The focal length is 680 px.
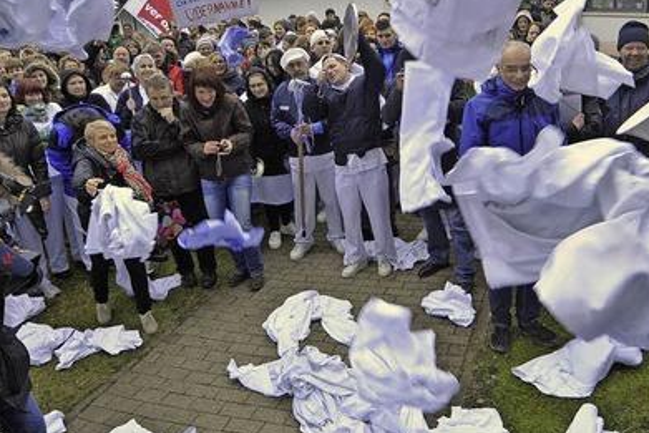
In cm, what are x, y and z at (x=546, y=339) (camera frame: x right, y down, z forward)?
(154, 85, 464)

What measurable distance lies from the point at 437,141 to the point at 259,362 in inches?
144

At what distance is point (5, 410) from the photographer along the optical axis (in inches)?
120

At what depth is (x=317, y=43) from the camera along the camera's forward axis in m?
7.35

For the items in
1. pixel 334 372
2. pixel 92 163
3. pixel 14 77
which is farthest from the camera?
pixel 14 77

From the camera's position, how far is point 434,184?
5.22 feet

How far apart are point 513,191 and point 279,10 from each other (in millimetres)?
25343

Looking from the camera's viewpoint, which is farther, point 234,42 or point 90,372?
point 234,42

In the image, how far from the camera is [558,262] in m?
1.18

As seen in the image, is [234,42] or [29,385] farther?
[234,42]

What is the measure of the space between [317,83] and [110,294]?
8.85 feet

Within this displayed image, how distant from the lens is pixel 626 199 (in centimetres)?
124

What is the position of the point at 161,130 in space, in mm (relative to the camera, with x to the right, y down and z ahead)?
(-1375, -735, 5889)

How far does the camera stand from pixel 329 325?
206 inches

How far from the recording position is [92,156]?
5311 millimetres

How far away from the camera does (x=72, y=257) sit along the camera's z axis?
6975 mm

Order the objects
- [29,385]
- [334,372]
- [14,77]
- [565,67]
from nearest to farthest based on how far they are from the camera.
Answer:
[565,67] → [29,385] → [334,372] → [14,77]

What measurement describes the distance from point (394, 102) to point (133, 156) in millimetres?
2293

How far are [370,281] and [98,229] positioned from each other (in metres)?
2.31

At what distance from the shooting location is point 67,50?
5.14 m

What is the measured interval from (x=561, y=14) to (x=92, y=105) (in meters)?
4.52

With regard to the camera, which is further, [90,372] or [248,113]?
[248,113]

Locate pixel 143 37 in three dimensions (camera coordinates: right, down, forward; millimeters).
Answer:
(-3752, -3741, 14447)
